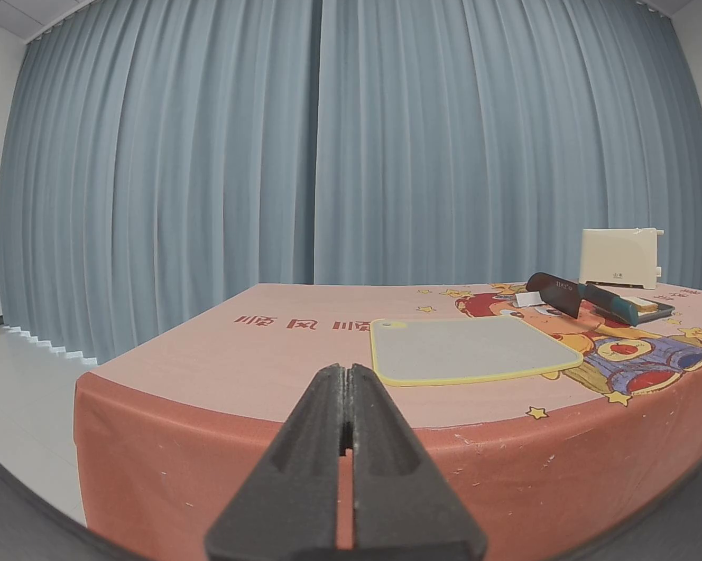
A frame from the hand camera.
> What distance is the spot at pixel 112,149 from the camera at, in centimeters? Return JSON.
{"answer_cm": 115.3}
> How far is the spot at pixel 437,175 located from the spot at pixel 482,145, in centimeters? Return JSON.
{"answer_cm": 28.4}
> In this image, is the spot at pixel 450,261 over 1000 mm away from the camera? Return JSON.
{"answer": true}
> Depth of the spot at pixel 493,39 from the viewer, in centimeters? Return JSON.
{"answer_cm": 102.9}
